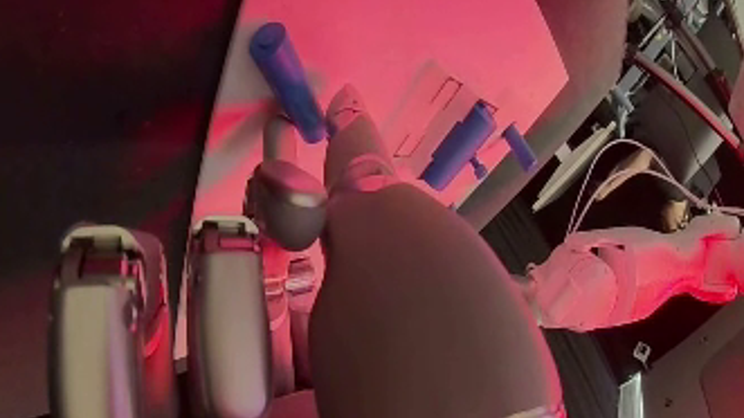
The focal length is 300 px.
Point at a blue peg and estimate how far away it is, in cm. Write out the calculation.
Location: (284, 77)
Edge pixels: (261, 28), (318, 143)
Apparent size = √((318 - 261)² + (143 - 28)²) = 128 px
Real size ≈ 4.7 cm
Depth = focal length × real size / apparent size = 300 × 4.7 / 128 = 11.0 cm
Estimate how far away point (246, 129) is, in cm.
13.2
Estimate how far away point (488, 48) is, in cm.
17.8
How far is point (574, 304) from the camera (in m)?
0.299
